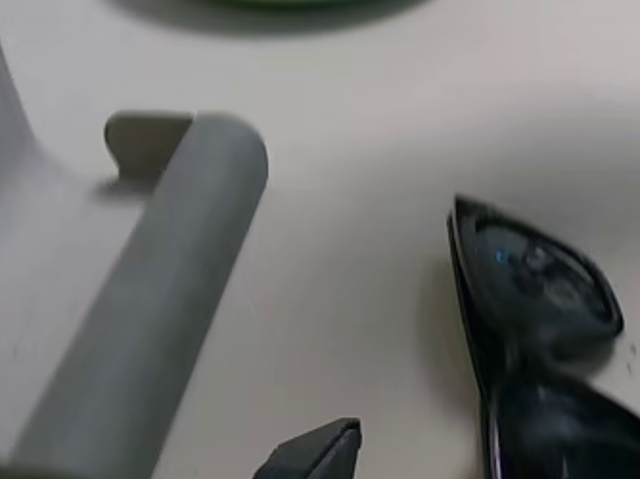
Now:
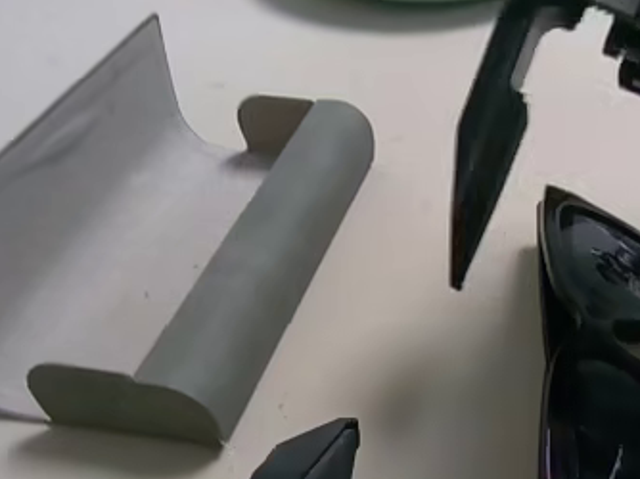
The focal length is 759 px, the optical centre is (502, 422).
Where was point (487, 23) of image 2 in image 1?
[372, 23]
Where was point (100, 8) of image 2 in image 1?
out of view
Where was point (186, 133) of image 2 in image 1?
[44, 161]
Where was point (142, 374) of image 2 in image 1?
[19, 454]
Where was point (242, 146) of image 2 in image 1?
[113, 172]
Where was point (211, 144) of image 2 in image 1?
[76, 172]
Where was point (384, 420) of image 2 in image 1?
hidden
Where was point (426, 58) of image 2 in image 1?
[311, 63]
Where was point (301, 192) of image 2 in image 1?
[190, 221]
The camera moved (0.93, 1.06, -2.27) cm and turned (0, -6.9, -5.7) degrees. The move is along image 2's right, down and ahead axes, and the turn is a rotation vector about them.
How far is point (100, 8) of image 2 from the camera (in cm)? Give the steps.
Match in image 1: out of view, so can't triangulate
Estimated depth ≈ 42.4 cm
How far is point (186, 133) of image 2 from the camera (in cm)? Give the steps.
Match in image 1: (44, 161)
Lens distortion: small
Corrected for the turn = (44, 161) rotated by (0, 6.9, 5.7) degrees = (186, 139)
Shift in y = 139 - 133 = 6 px, too small to triangulate
Estimated depth ≈ 31.4 cm
